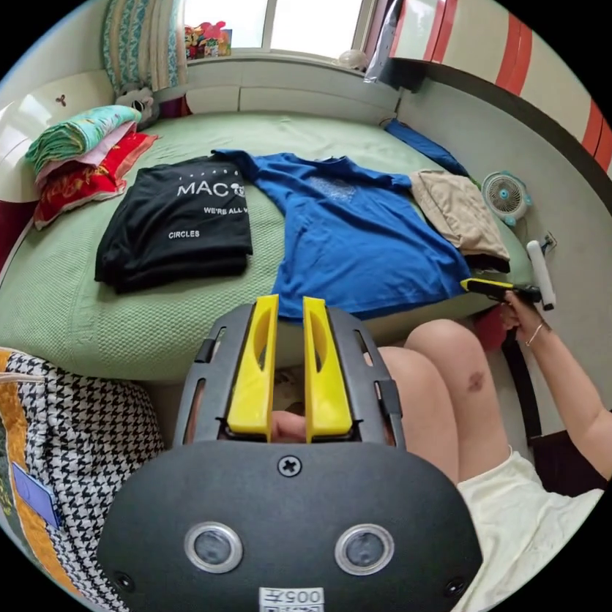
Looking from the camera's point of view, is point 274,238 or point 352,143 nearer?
point 274,238

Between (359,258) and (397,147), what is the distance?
4.488 feet

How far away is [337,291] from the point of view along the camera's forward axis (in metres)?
0.425

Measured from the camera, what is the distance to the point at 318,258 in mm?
455

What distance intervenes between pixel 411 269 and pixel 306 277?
274 mm

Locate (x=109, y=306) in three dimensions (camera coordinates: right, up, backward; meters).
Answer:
(-0.404, 0.002, -0.305)

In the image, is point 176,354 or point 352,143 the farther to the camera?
point 352,143

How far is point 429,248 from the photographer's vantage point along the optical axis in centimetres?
52.8

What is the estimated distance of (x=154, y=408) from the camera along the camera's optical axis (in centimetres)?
62.9

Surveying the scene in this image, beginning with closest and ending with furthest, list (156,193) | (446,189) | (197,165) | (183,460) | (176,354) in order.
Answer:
(183,460)
(176,354)
(156,193)
(197,165)
(446,189)

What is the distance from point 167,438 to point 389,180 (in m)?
1.300

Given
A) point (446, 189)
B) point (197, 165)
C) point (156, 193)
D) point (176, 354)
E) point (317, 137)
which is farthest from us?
point (317, 137)

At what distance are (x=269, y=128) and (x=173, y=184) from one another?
0.933 m

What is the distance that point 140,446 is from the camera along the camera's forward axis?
1.339 feet

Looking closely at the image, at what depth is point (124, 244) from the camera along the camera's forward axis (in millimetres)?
318

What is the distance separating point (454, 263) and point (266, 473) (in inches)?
25.55

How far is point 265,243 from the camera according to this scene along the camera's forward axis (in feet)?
1.510

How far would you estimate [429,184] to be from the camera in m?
0.596

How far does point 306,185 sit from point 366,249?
0.273m

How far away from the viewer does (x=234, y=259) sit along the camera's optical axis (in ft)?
1.307

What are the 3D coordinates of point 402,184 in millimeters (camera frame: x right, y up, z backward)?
(358, 446, -642)

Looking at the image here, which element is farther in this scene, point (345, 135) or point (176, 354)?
point (345, 135)

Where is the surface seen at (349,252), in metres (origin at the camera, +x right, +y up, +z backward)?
(0.104, 0.128, -0.476)
